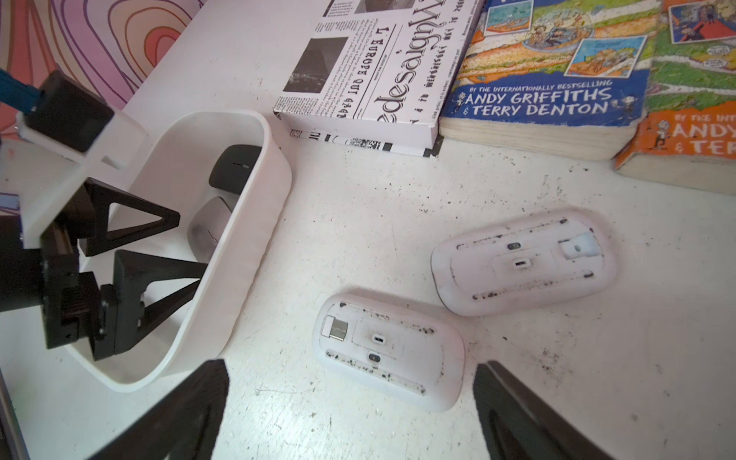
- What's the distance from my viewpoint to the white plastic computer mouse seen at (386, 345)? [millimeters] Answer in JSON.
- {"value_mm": 181}
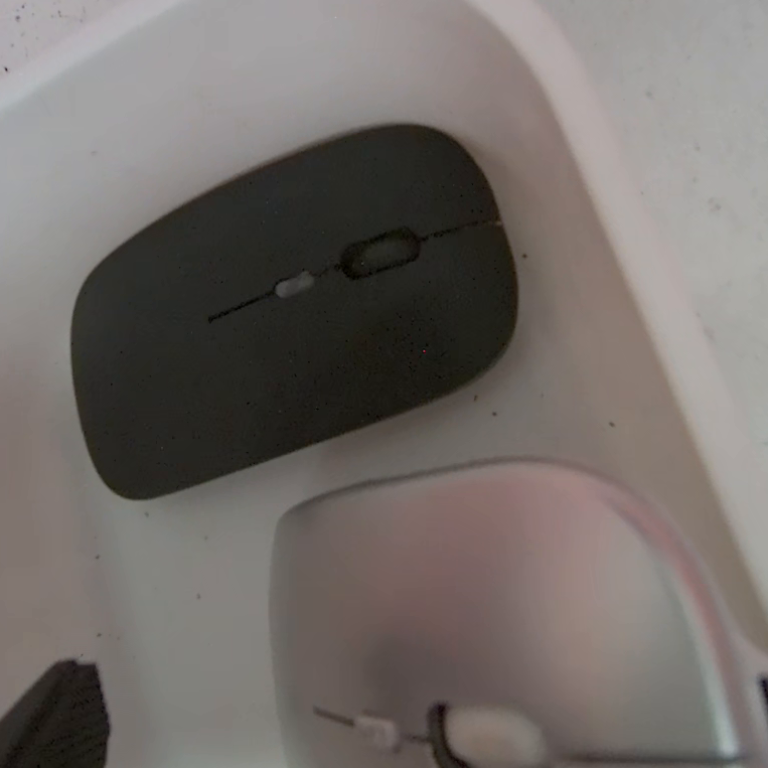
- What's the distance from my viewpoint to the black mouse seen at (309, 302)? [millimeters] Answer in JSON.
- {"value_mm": 139}
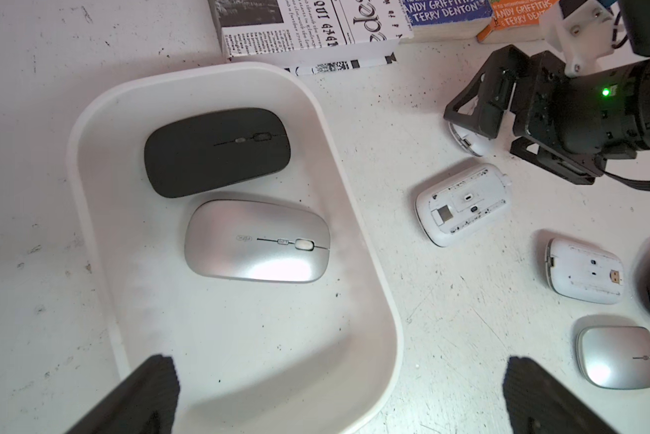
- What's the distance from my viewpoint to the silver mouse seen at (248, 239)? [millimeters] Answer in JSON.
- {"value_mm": 253}
